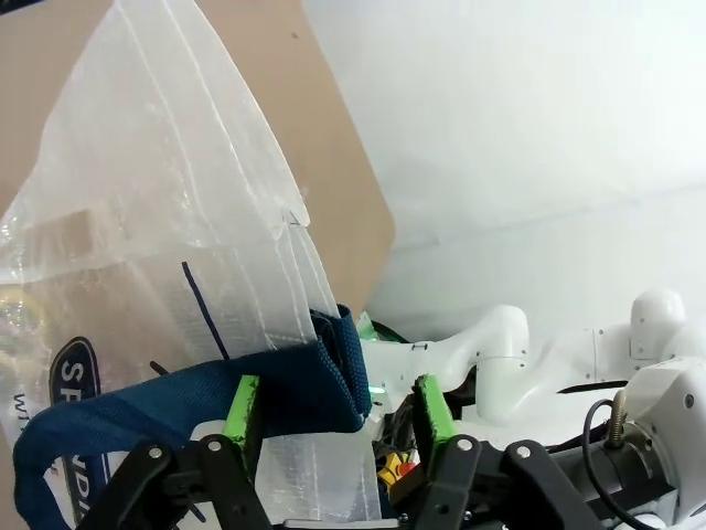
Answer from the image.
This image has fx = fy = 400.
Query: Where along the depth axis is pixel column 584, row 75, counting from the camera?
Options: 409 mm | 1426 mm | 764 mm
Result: 764 mm
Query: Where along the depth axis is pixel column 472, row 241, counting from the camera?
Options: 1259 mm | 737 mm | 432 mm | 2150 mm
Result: 1259 mm
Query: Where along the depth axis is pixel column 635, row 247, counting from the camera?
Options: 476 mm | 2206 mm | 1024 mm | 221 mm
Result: 1024 mm
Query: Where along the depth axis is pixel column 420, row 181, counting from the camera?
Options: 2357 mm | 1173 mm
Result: 1173 mm
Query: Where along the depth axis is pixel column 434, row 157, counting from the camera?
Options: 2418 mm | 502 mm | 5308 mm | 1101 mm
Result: 1101 mm
